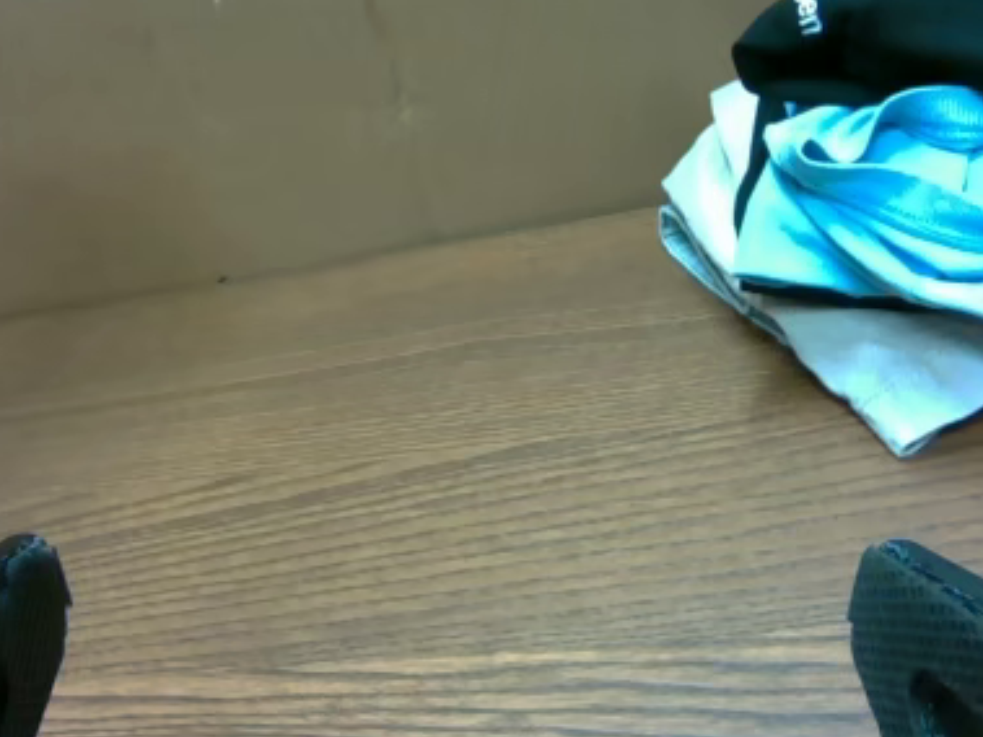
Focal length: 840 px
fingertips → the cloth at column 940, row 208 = 29.8 cm
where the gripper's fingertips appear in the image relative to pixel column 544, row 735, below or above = above
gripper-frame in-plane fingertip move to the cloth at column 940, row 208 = right: 18.3 cm / down: 3.9 cm
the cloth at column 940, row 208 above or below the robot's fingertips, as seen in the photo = above
